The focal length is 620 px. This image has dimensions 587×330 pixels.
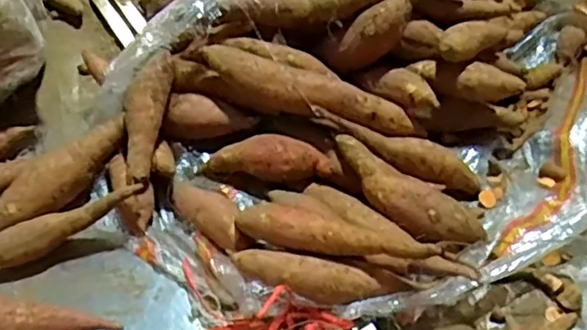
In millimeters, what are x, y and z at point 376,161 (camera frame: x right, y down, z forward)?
(81, -4, 605)

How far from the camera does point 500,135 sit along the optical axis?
2.337 feet

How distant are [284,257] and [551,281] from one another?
0.251 meters

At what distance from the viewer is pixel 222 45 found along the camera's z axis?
0.645 m

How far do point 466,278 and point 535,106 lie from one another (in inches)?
11.20

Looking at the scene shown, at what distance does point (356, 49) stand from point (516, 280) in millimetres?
277

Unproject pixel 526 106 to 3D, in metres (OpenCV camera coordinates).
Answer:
(0.273, -0.069, 0.728)

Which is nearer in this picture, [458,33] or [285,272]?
[285,272]

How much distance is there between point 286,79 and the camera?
617 mm

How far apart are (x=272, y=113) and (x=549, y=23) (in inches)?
15.50

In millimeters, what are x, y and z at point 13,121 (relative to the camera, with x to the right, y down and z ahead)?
(-328, -51, 727)

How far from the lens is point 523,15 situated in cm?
77.5

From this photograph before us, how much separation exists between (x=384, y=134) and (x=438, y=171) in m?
0.066

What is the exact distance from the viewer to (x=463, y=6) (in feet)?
2.318

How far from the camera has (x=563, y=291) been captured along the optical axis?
1.851ft

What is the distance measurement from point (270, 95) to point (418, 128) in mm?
163

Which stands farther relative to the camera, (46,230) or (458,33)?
(458,33)

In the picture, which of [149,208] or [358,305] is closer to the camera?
[358,305]

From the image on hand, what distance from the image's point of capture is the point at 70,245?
637 mm

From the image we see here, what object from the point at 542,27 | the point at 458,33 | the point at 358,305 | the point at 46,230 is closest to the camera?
the point at 358,305

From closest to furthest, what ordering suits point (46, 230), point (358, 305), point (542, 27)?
1. point (358, 305)
2. point (46, 230)
3. point (542, 27)

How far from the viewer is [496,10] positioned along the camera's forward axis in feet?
2.360

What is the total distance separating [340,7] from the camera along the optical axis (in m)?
0.634
